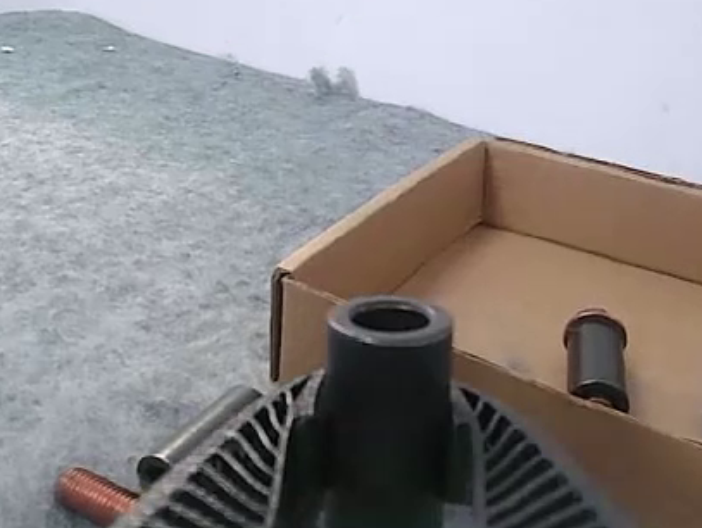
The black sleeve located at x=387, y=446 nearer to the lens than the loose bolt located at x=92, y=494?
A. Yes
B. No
A.
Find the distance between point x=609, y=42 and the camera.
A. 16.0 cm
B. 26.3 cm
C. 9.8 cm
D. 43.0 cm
D.
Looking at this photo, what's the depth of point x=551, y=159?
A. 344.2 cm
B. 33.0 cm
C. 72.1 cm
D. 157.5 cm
B.
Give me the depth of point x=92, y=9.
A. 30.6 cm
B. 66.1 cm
B.
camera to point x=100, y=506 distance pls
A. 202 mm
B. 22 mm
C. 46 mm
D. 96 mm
A.
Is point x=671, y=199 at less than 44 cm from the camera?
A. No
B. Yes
B.
